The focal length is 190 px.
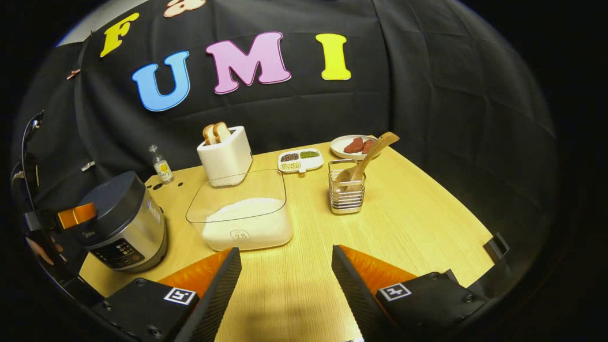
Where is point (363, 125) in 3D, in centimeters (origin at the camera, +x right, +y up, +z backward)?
(34.2, 28.8, -98.2)

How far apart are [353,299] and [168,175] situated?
32.02 inches

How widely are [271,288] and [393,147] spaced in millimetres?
1090

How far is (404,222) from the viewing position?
35.0cm

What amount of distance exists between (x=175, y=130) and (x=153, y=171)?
1.029 feet

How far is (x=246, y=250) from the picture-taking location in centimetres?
33.2

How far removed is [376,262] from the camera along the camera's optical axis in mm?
105

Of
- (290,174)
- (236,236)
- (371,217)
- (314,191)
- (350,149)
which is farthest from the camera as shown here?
(350,149)

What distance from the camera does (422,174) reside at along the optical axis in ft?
1.628

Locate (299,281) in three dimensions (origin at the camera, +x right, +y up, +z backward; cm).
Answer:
(-0.3, -21.3, -26.3)

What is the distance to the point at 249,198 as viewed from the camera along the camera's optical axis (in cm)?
45.6

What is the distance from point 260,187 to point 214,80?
23.55 inches

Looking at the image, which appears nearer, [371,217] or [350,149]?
[371,217]

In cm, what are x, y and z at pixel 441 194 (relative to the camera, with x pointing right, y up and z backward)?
(38.2, -7.2, -40.0)

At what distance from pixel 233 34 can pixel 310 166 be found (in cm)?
74.7

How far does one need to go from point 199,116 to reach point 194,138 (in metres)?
0.122

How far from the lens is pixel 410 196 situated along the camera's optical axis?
42.2 cm

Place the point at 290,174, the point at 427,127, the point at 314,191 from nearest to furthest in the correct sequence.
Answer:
1. the point at 314,191
2. the point at 290,174
3. the point at 427,127

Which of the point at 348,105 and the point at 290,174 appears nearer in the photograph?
the point at 290,174

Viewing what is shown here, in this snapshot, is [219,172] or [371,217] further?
[219,172]

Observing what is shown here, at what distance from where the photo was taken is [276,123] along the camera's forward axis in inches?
32.69

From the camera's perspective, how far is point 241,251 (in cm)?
33.0

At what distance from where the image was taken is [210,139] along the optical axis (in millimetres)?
520
